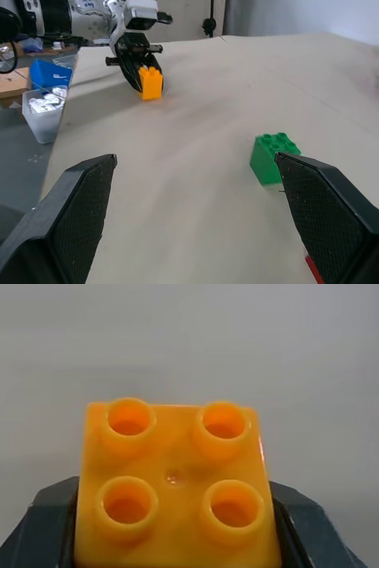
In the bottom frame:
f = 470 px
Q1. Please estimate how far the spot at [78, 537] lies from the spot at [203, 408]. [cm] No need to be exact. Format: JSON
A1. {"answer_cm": 3}

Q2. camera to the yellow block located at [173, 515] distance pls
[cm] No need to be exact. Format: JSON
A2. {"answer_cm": 7}

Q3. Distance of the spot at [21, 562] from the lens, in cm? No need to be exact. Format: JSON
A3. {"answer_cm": 6}

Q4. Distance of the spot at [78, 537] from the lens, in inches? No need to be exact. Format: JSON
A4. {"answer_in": 3}

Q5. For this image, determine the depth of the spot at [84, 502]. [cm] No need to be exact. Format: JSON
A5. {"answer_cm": 7}

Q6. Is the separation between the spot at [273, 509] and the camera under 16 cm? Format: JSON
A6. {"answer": true}

